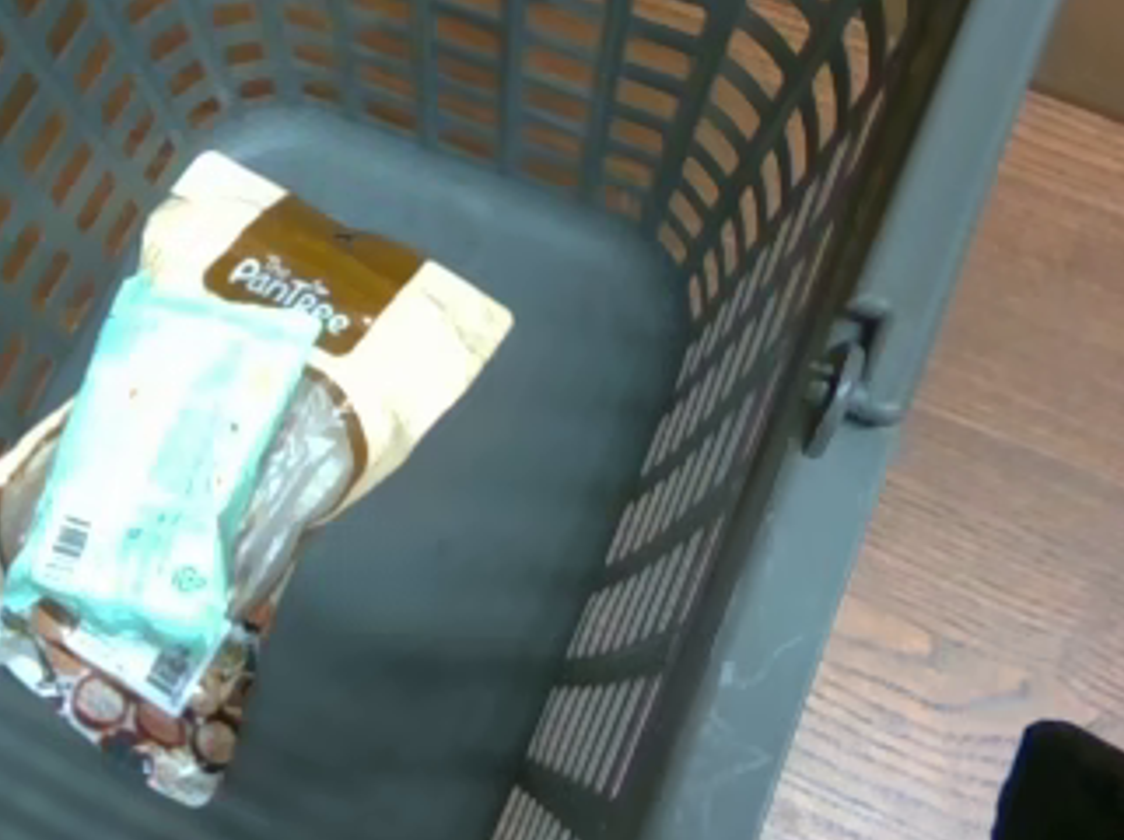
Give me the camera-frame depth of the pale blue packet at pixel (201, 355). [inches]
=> Around 16.5 in.
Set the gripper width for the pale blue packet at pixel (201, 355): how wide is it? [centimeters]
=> About 7.3 cm, judging by the image.
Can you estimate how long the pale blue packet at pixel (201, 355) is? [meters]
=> Around 0.140 m, longest side.
